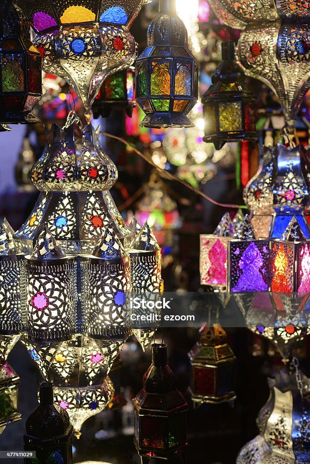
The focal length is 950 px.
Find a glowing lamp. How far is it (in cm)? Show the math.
Pixel: (160, 410)
Endpoints: (159, 345), (160, 457)
Size in the image = √((160 − 159)² + (457 − 345)²) = 112 px
Real size ≈ 24.2 cm
Depth = focal length × real size ÷ size in the image = 950 × 24.2 ÷ 112 = 205.3 cm
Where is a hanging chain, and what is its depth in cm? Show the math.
Pixel: (297, 373)
Endpoints: (293, 350), (302, 399)
Size in the image = √((302 − 293)² + (399 − 350)²) = 50 px
Real size ≈ 12.4 cm
Depth = focal length × real size ÷ size in the image = 950 × 12.4 ÷ 50 = 235.6 cm
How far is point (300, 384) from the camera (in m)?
2.32
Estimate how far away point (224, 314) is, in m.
2.50
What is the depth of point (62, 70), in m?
2.13
